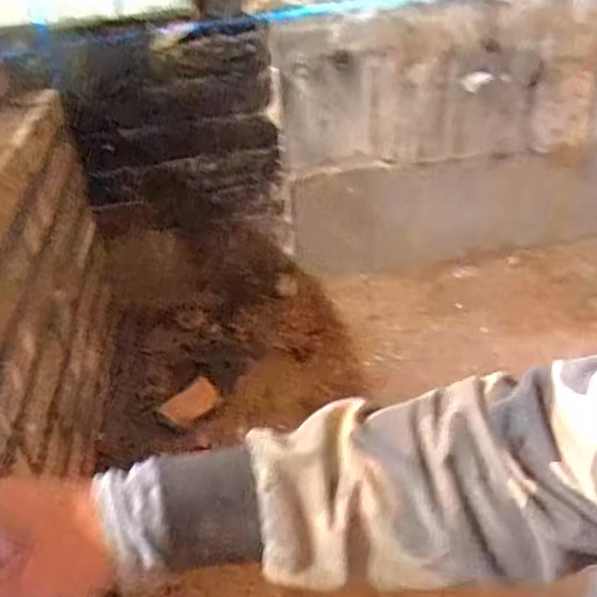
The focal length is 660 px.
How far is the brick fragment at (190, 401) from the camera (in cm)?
114.1
